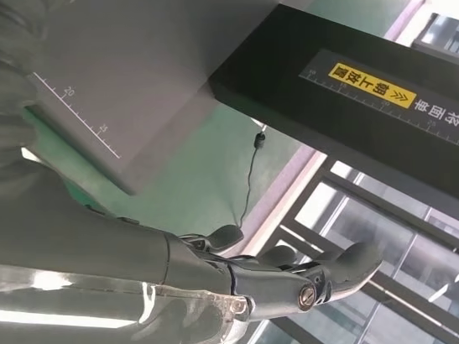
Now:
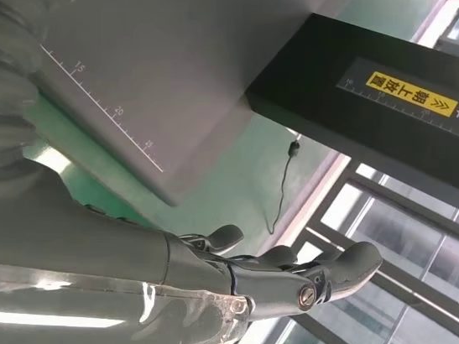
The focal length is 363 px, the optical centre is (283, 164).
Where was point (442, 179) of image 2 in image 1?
[399, 169]
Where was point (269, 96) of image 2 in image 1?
[233, 85]
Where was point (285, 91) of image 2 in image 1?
[249, 80]
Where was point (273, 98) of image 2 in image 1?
[237, 87]
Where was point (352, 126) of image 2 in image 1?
[314, 116]
